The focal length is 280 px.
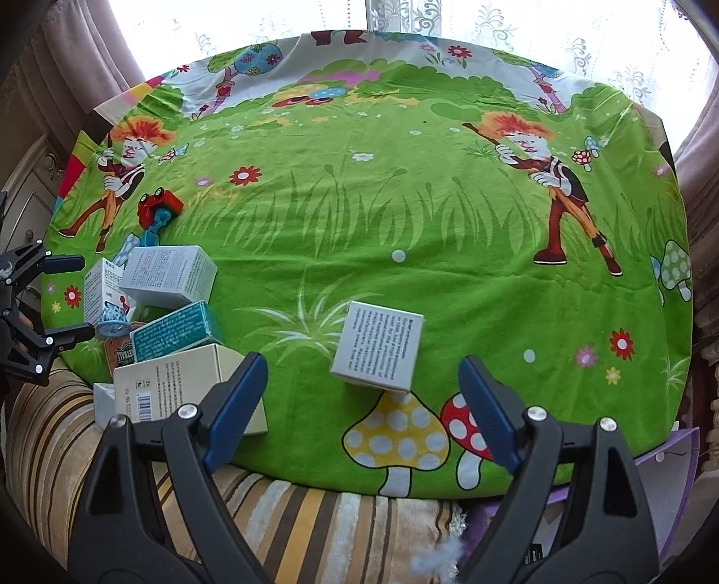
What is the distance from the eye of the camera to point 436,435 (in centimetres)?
14.6

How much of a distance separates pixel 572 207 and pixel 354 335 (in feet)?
0.848

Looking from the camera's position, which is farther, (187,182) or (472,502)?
(187,182)

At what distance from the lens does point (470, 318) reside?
0.582 ft

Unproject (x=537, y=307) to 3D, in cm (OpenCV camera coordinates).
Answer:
(12.9, 2.1, 17.7)

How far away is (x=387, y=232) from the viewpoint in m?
0.214

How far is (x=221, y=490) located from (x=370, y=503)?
3.49 inches

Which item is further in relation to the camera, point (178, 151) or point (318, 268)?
point (178, 151)

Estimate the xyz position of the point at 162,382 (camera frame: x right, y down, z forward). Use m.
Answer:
(-0.115, 0.059, 0.120)

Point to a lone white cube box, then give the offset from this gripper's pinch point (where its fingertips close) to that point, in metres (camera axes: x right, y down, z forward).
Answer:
(380, 354), offset (0.007, 0.001, 0.004)

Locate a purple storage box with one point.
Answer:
(669, 484)

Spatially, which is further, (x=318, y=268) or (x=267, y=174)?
(x=267, y=174)

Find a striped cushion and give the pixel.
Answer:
(314,529)

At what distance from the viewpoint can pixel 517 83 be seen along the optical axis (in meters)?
0.327

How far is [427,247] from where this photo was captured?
20.4cm

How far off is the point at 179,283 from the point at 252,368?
11.5cm

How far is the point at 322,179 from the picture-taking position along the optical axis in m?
0.248

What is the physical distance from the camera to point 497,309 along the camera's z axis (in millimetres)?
179

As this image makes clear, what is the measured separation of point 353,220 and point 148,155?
394 mm

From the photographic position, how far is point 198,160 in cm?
29.3
